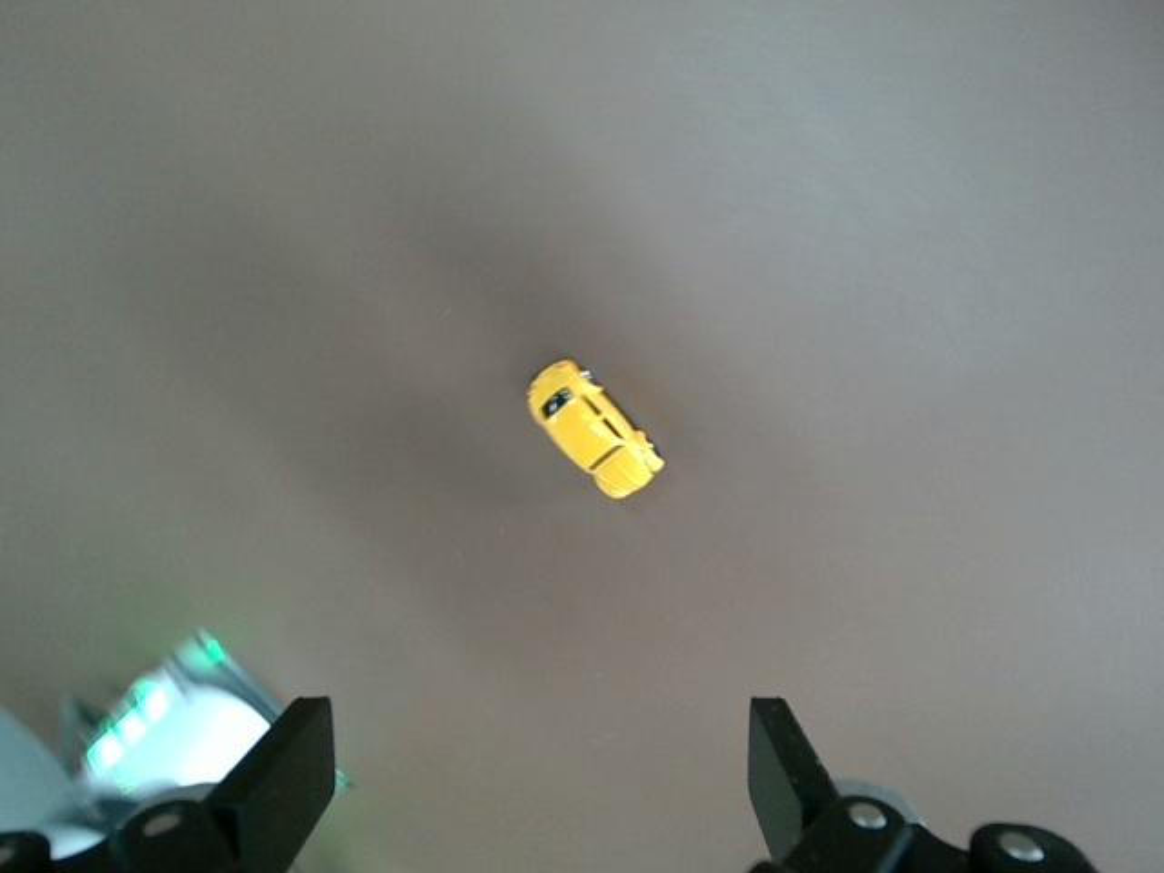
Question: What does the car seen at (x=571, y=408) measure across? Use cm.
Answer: Maybe 4.7 cm.

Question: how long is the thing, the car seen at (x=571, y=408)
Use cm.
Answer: About 10.4 cm, I think.

